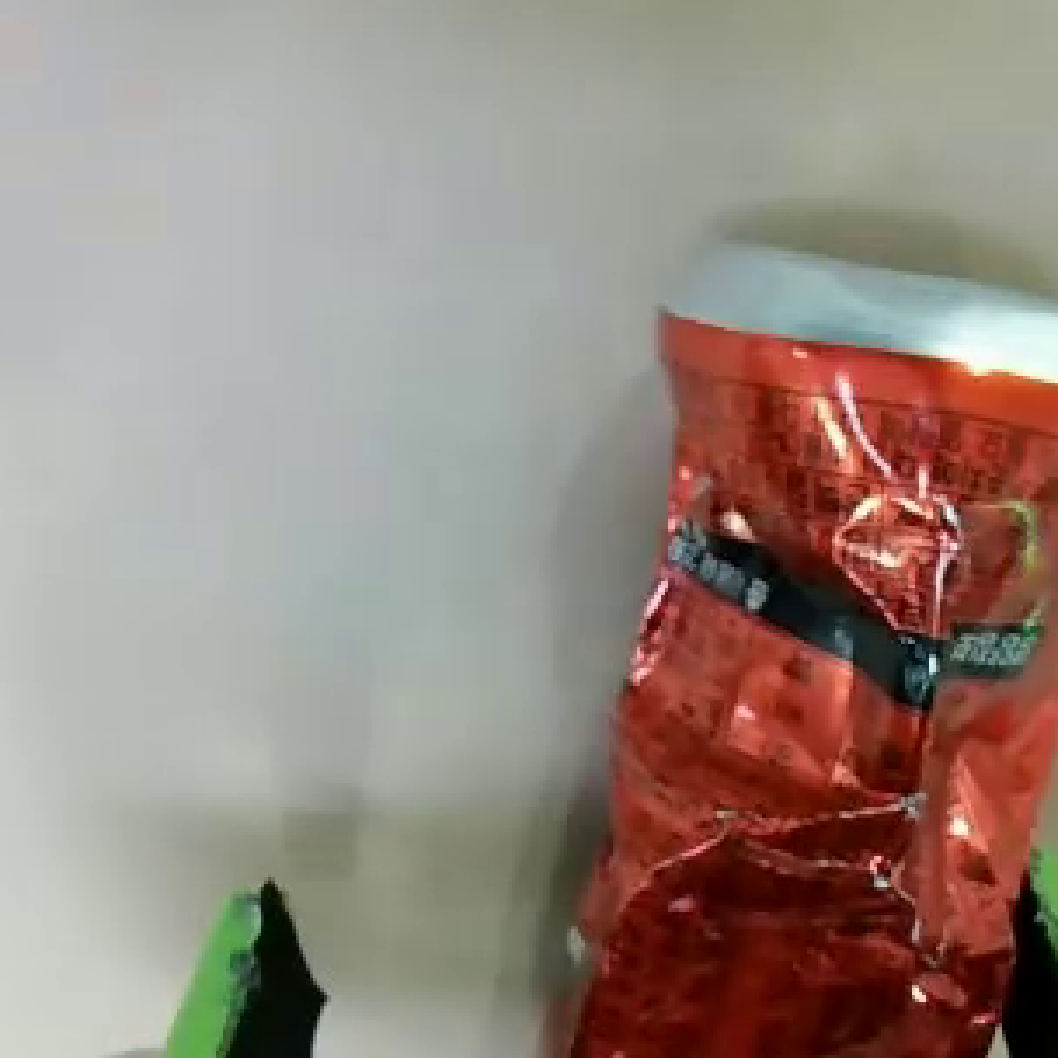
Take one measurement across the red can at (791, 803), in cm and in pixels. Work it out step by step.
Actual size ≈ 4.0 cm
Edge pixels: (606, 771), (1031, 846)
Size in pixels = sqrt((1031 - 606)^2 + (846 - 771)^2) = 432 px
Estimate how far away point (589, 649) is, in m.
0.147
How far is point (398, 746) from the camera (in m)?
0.151
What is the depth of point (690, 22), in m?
0.127
